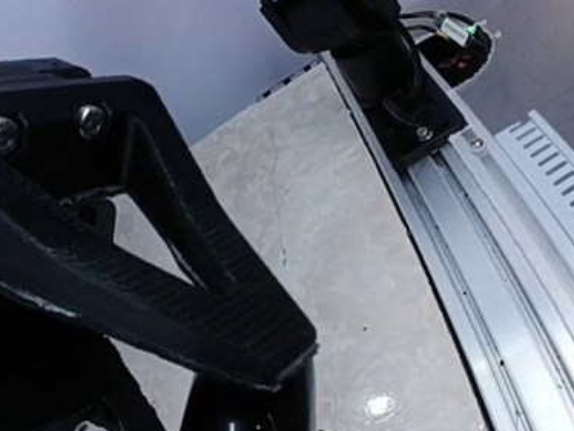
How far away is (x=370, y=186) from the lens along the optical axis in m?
0.432

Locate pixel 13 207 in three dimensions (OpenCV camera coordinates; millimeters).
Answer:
(-41, -1, 75)

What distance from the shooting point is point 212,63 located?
0.670 metres

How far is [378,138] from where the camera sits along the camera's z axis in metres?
0.461

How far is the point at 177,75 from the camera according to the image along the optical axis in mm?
673

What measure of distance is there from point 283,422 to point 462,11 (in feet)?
1.689

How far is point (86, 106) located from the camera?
100 mm

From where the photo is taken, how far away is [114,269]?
0.077 m

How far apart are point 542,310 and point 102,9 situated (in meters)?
0.571

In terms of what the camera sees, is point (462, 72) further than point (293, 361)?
Yes

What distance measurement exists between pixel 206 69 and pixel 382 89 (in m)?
0.298

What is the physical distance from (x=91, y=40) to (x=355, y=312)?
479 millimetres

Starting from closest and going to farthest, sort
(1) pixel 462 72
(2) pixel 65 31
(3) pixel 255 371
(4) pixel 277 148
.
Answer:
(3) pixel 255 371 < (1) pixel 462 72 < (4) pixel 277 148 < (2) pixel 65 31

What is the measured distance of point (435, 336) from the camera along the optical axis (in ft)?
1.041

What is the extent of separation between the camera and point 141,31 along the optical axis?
0.625 metres

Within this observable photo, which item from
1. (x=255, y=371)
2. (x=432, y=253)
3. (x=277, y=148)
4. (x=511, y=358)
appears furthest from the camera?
(x=277, y=148)

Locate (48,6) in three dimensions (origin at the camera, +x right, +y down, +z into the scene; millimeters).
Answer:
(-287, -255, 582)

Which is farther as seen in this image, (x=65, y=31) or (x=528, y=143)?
(x=65, y=31)

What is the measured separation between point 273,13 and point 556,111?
0.744ft

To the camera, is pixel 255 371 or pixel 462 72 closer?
pixel 255 371

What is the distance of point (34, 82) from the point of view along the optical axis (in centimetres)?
9.6

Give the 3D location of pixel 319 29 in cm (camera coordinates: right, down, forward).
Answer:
(2.7, -14.1, 39.9)

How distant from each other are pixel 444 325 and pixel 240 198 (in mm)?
260
